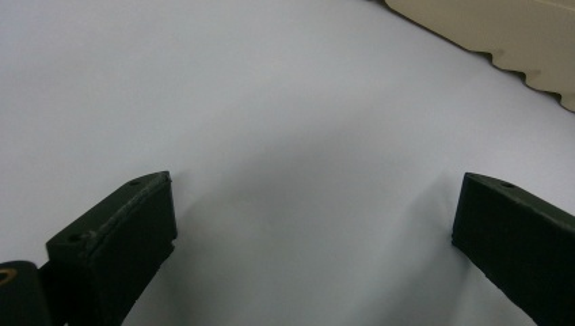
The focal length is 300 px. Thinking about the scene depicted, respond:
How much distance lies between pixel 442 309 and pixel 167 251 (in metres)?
0.102

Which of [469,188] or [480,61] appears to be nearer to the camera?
[469,188]

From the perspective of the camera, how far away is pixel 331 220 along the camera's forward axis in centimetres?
12.4

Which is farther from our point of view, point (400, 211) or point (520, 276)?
point (400, 211)

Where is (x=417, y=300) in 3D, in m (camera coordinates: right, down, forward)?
(0.049, 0.053, 0.112)

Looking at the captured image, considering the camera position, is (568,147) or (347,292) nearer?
(347,292)

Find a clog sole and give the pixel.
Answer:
[502,41]

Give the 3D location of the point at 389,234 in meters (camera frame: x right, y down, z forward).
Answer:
(0.042, 0.029, 0.122)

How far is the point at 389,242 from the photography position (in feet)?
0.396

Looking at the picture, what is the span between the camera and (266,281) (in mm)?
113

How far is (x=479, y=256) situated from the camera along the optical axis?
0.088 metres

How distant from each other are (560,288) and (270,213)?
0.091 meters

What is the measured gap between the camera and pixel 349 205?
126 mm

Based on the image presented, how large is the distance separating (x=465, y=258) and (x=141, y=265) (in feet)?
0.326

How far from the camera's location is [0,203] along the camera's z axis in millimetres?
124

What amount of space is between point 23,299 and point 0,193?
0.371ft

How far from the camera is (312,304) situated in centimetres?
11.0

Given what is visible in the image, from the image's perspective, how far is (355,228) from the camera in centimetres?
12.3
